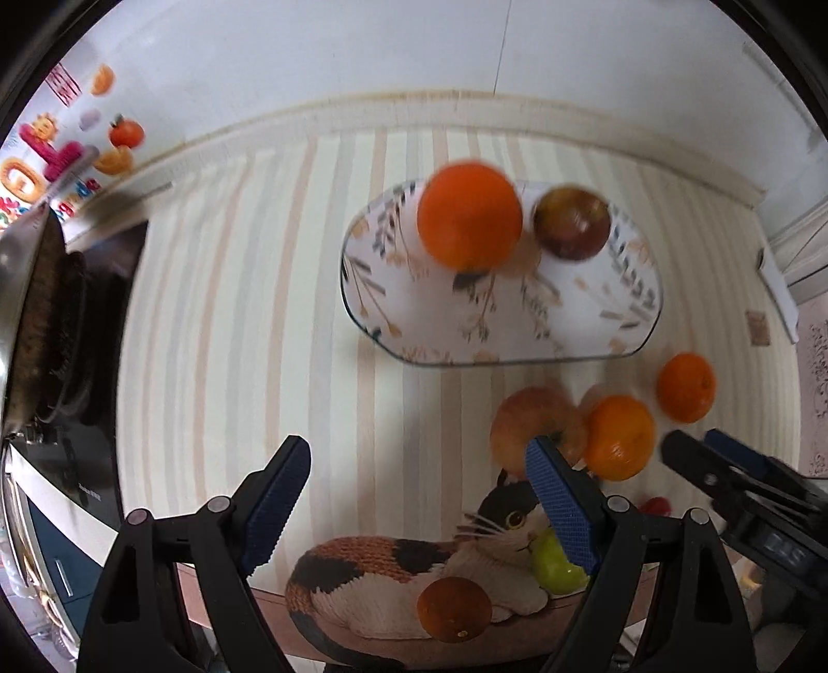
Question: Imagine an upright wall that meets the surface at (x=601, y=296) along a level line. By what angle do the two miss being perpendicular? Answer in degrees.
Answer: 2

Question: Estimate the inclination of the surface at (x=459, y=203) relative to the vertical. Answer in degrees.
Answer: 62

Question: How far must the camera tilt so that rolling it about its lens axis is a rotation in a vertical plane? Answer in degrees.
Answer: 76

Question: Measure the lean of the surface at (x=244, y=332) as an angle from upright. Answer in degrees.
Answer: 90

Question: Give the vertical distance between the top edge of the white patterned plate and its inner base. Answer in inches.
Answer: 0.8

